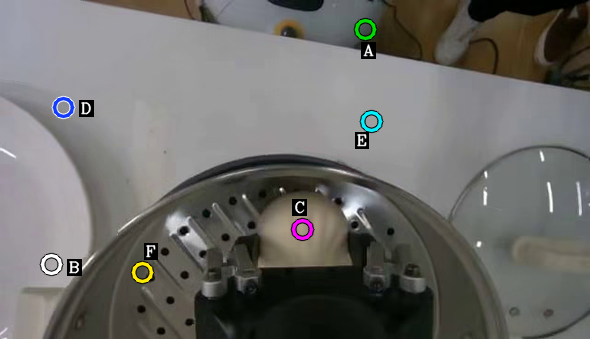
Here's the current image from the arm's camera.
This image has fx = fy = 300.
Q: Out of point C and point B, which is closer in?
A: point C
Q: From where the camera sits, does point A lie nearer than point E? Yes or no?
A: no
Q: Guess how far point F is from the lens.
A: around 24.1cm
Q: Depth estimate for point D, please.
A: around 35.7cm
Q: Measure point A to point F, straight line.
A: around 88.7cm
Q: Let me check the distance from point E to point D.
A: around 37.9cm
